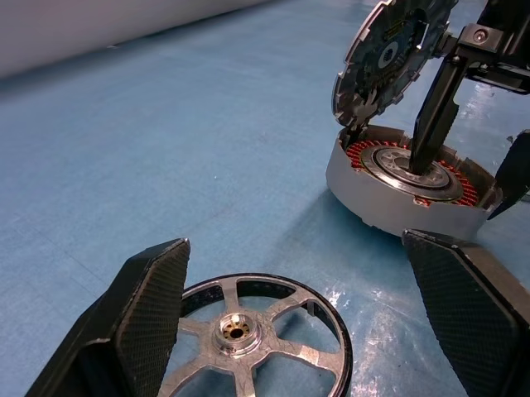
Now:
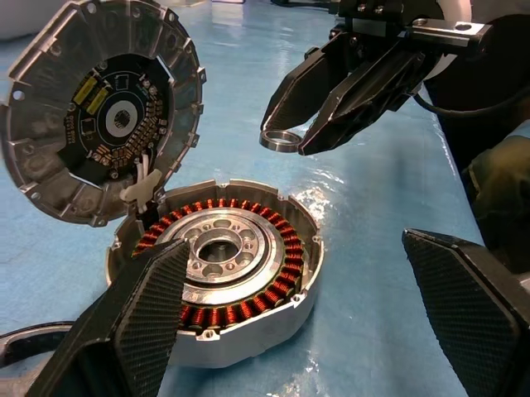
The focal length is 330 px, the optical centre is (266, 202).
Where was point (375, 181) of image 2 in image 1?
out of view
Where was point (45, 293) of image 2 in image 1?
[245, 248]
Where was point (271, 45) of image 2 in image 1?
hidden
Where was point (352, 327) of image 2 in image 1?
out of view
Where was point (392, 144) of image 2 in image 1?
out of view
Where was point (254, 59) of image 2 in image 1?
hidden
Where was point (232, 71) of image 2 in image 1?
hidden
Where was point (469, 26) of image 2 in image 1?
out of view
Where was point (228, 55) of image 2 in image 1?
hidden
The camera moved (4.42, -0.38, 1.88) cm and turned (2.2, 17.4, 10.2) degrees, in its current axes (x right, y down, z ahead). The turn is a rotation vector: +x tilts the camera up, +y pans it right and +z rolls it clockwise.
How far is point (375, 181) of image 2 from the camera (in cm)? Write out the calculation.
Match in image 1: out of view, so can't triangulate
Depth ~ 23.5 cm
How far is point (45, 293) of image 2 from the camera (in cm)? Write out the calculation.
Match in image 1: (245, 248)
Lens distortion: small
Without the rotation = (245, 248) rotated by (-2.2, -17.4, -10.2) degrees = (150, 277)
Shift in x = 150 - 45 = 105 px
Pixels from centre = 150 - 266 = -116 px
Depth = (focal length * move right - pixels from centre * move ahead) / shift = (330 * 4.42 - (-116) * 1.88) / 105 = (1458.6 - (-218.08)) / 105 = 1676.68 / 105 = 16.0 cm
